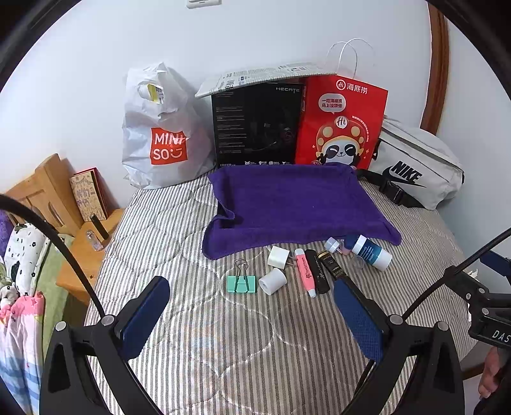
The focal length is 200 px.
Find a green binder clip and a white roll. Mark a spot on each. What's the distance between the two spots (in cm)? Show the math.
Green binder clip: pixel (240, 284), depth ≈ 27.9 cm
White roll: pixel (274, 280), depth ≈ 26.8 cm
Offset in the image plane ≈ 5.0 cm
Depth offset = 27.9 - 26.8 = 1.1 cm
Distance = √(offset in the image plane² + depth offset²) = √(5.0² + 1.1²) = 5.1 cm
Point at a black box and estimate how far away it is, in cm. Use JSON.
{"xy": [256, 120], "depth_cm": 42.0}
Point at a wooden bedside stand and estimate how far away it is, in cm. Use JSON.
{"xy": [89, 260], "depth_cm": 50.2}
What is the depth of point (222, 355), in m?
0.211
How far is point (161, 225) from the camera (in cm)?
37.5
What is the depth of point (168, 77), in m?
0.278
